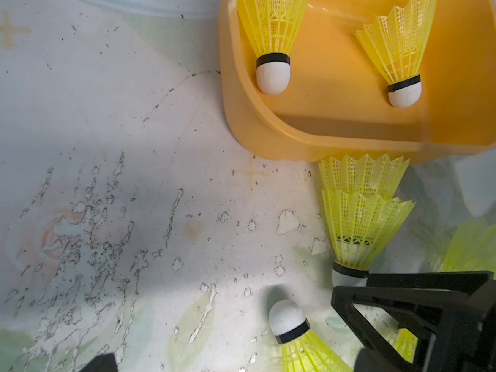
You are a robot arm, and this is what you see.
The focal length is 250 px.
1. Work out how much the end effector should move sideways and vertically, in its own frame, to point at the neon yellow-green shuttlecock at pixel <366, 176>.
Right: 9.5 centimeters / up: 2.6 centimeters
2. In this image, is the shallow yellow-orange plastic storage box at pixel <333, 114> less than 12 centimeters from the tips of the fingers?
No
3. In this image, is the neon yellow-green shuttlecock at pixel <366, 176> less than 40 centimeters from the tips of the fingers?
Yes
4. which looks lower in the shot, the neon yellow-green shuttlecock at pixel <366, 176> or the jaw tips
The jaw tips
